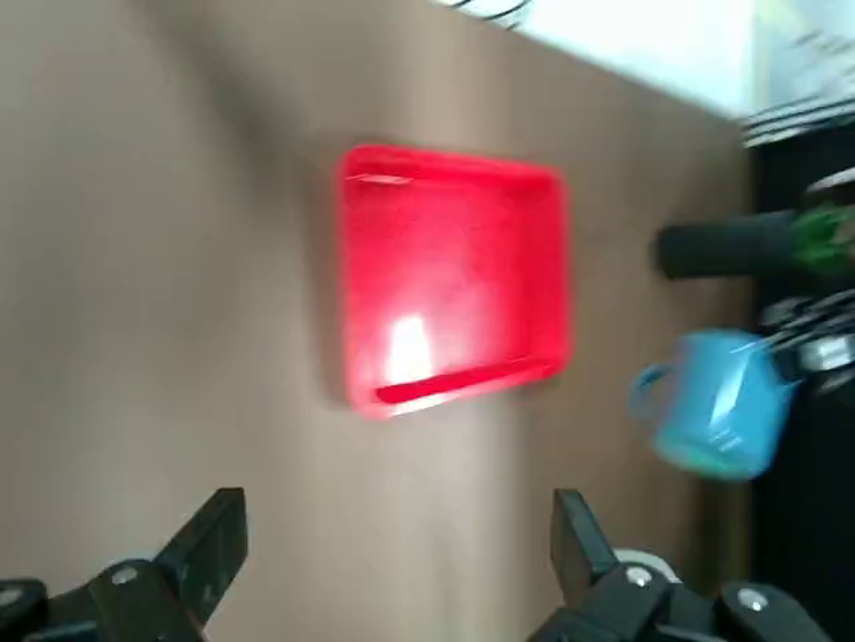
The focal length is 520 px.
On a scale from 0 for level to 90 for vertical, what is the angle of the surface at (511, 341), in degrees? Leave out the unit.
2
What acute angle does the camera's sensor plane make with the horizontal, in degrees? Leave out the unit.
40
